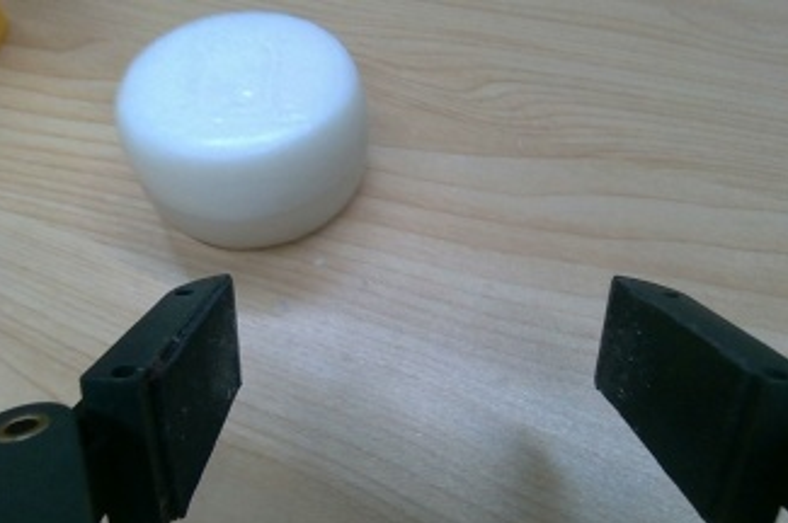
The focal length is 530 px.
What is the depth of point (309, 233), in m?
0.15
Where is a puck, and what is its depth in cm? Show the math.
Position in the image: (241, 124)
Endpoints: (126, 150), (365, 110)
Apparent size = sqrt((365 - 126)^2 + (150 - 110)^2) = 242 px
True size: about 6.0 cm
Distance from the camera = focal length * true size / apparent size = 530 * 6.0 / 242 = 13.1 cm
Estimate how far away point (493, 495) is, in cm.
11.3
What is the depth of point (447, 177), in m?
0.16
